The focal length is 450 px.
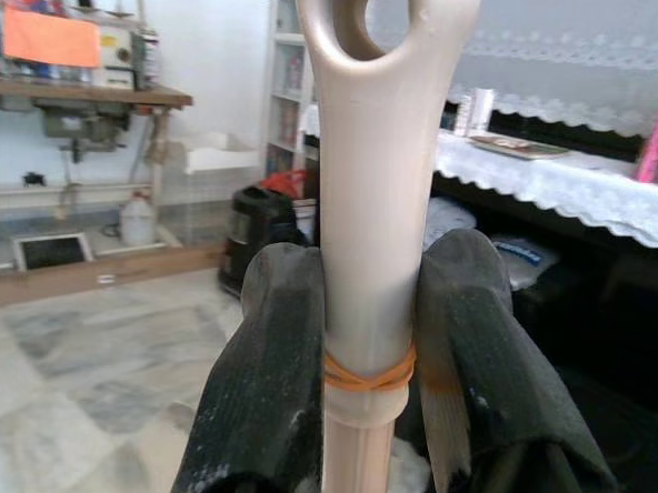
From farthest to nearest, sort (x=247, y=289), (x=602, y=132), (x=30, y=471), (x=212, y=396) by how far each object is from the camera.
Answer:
(x=602, y=132) > (x=30, y=471) > (x=247, y=289) > (x=212, y=396)

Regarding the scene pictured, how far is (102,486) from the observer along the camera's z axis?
3.155 ft

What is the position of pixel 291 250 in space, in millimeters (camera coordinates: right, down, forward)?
(-8, 1, 96)

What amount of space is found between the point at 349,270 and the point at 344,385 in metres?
0.03

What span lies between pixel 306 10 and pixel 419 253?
0.160 feet

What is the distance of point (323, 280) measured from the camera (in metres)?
0.09

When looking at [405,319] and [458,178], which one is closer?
[405,319]

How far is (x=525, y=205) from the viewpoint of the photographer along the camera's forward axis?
1.11 metres

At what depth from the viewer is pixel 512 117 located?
1.37 meters

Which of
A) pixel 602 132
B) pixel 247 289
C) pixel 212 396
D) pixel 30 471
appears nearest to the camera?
pixel 212 396

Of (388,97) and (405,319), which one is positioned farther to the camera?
(405,319)

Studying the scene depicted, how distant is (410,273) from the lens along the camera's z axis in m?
0.09

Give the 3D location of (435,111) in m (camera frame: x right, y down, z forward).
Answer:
(0.018, -0.022, 0.075)

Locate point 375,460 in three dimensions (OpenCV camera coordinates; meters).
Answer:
(0.012, 0.055, 0.116)

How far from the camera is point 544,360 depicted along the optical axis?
6.6cm

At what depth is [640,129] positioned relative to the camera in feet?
3.71

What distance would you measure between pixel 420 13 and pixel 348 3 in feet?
0.05

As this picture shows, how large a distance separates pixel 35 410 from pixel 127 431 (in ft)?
0.79

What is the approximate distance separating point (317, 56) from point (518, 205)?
45.52 inches

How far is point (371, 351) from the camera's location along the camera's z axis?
0.312ft

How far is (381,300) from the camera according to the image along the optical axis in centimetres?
8.9

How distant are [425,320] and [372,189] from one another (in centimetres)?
2.8

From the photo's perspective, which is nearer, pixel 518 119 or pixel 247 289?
pixel 247 289
